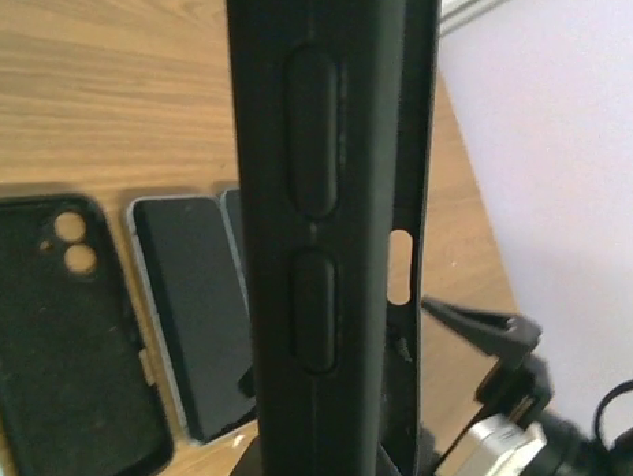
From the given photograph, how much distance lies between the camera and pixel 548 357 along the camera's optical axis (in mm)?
782

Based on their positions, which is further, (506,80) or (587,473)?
(506,80)

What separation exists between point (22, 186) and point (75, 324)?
0.244 feet

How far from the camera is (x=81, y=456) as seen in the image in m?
0.246

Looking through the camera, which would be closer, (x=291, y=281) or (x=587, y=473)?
(x=291, y=281)

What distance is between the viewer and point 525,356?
1.091ft

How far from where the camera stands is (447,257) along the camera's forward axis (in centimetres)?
62.0

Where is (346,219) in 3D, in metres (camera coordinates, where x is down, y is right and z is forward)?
(-0.001, 0.002, 0.043)

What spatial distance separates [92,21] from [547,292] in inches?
26.67

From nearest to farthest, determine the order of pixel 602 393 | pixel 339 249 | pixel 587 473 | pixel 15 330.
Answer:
pixel 339 249 → pixel 15 330 → pixel 587 473 → pixel 602 393

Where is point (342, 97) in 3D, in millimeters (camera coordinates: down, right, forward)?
(-10, 2, 40)

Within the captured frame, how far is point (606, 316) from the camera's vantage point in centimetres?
73.2

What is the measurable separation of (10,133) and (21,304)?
89mm

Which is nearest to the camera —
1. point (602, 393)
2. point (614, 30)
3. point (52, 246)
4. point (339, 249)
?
point (339, 249)

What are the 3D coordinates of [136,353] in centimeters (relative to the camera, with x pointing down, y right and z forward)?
(6.2, -9.6, 28.2)

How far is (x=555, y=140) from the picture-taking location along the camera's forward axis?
0.747 meters

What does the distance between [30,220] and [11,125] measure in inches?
2.05

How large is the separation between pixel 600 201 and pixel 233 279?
580 mm

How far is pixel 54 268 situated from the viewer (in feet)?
0.865

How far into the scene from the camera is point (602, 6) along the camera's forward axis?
0.699 metres

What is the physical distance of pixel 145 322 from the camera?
296 millimetres

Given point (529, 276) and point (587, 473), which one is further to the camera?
point (529, 276)

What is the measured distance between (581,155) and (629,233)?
121 mm
